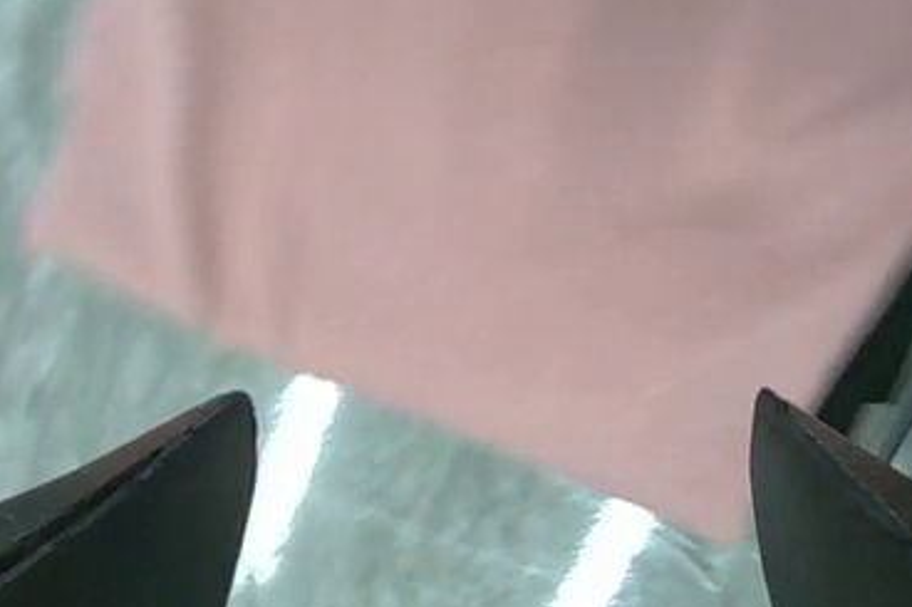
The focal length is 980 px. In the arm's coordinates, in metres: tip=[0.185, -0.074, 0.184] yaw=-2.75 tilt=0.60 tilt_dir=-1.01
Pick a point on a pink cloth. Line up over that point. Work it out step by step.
Pink cloth: at (543, 63)
Spot straight below the gripper: (569, 238)
Gap right in the image: about -0.007 m
Gap up in the image: about 0.047 m
Image right, in the arm's axes = (cos(yaw), sin(yaw)) = (cos(-2.75), sin(-2.75)) = (-0.924, -0.382)
Image up, in the arm's axes = (-sin(yaw), cos(yaw)) = (0.382, -0.924)
Move = gap right * image right + gap up * image up = -0.007 * (-0.924, -0.382) + 0.047 * (0.382, -0.924) = (0.024, -0.041) m
Goal = tip + move = (0.185, -0.074) + (0.024, -0.041) = (0.209, -0.115) m
Length of the move = sqrt(0.024^2 + (-0.041)^2) = 0.048 m
Already lined up (within 0.02 m)? 0.048 >= 0.02, so no
